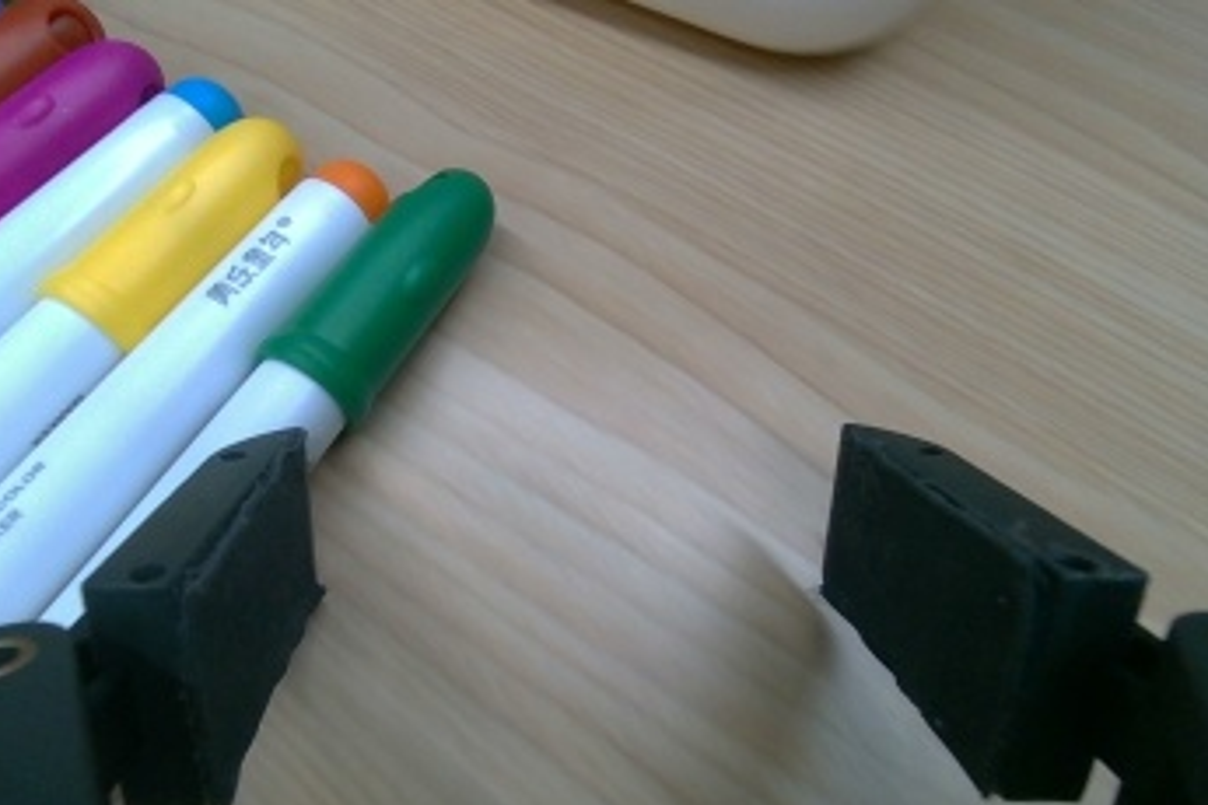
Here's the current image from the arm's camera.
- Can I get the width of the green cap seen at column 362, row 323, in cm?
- 1.6 centimeters.
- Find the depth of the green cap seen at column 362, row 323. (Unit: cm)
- 10.9 centimeters.
